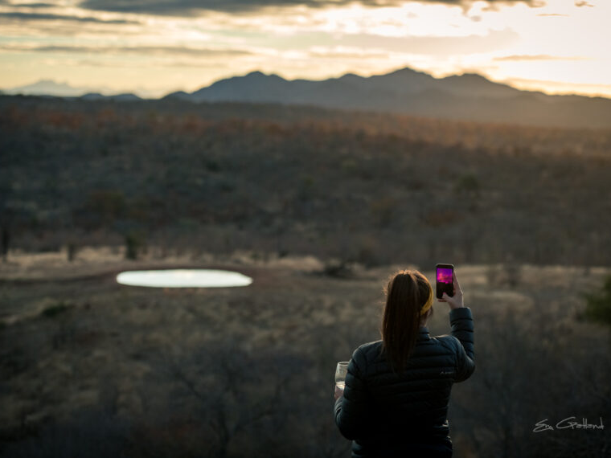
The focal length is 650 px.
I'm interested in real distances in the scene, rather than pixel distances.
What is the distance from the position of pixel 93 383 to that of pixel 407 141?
4738 centimetres

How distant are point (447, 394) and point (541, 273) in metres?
22.9

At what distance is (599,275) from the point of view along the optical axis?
2349cm

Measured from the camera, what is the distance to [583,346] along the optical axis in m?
16.5

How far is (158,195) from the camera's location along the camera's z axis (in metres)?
41.0

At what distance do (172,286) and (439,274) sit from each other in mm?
18895

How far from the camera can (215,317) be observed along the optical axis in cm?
1885

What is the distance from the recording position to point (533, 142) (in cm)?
7580

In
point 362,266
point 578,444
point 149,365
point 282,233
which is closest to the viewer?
point 578,444

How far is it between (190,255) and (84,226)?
11496 mm

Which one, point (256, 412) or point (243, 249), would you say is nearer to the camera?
point (256, 412)

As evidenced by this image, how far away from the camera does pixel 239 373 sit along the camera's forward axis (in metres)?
14.0

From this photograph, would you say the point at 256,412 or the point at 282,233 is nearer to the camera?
the point at 256,412

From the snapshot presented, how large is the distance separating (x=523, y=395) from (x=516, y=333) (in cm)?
236

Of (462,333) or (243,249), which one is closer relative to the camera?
(462,333)

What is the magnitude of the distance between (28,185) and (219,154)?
565 inches

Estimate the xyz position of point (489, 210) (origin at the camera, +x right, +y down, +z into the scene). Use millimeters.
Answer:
(11162, -1099, 39396)

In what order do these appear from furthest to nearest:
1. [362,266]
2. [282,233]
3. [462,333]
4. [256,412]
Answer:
[282,233] > [362,266] > [256,412] > [462,333]

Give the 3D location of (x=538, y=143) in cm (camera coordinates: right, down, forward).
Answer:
(2703, -994, 7530)

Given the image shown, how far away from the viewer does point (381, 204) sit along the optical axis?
3795 cm

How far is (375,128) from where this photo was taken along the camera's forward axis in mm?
75328

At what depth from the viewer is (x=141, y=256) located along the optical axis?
24879 millimetres

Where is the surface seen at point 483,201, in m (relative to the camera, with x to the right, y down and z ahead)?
(11.48, -1.79, 41.80)
